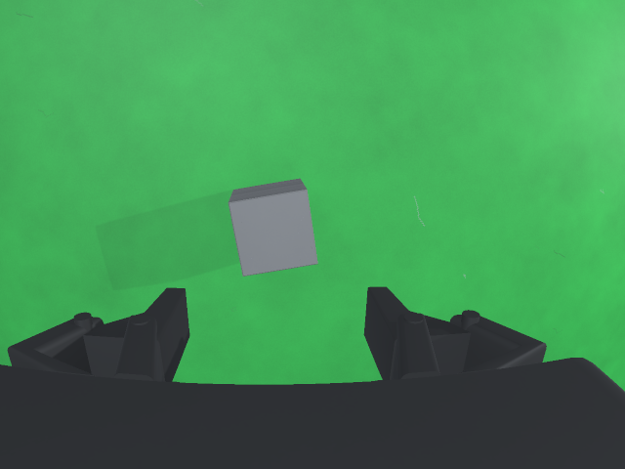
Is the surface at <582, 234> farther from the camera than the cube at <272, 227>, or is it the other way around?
surface at <582, 234>
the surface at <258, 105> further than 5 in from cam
Yes.
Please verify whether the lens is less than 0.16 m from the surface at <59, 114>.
No.
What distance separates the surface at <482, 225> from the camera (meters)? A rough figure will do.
0.26
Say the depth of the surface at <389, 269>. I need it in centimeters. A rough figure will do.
26
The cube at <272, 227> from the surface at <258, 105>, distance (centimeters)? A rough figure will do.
7
